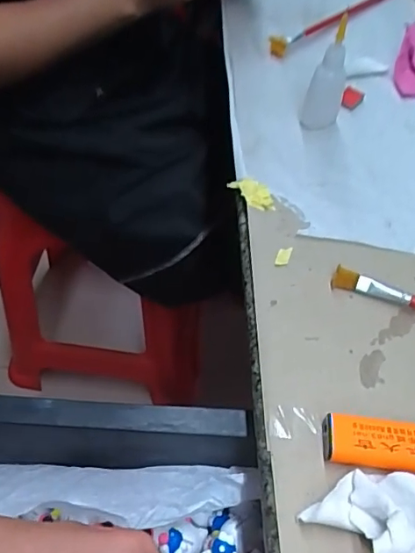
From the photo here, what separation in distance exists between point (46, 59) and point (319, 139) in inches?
12.24

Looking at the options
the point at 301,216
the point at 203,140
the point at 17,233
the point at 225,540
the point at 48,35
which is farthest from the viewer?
the point at 17,233

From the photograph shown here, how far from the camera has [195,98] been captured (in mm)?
626

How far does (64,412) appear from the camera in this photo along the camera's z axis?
300mm

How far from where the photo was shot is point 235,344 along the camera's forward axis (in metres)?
1.03

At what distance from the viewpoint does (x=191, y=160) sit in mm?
592

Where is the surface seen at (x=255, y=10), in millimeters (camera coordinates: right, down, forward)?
(52, -284, 559)

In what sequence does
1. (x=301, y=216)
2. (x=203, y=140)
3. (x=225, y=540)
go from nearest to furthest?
(x=225, y=540), (x=301, y=216), (x=203, y=140)

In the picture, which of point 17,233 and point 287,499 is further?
point 17,233

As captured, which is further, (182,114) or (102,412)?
(182,114)

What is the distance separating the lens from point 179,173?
0.58 meters

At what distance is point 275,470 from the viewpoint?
0.864 ft

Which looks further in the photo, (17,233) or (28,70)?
(17,233)

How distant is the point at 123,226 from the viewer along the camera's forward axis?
0.59m

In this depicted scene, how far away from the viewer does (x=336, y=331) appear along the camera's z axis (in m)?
0.31

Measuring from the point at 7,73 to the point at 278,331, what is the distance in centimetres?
41.7

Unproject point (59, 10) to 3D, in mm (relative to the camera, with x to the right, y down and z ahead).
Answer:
(-147, -265, 514)

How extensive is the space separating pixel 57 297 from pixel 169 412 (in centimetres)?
99.4

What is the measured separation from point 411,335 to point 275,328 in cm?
8.4

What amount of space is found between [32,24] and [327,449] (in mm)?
480

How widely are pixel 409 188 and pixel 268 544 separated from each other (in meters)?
0.28

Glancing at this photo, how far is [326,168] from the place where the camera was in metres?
0.41

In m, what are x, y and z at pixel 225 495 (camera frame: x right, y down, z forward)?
(0.010, 0.130, 0.307)
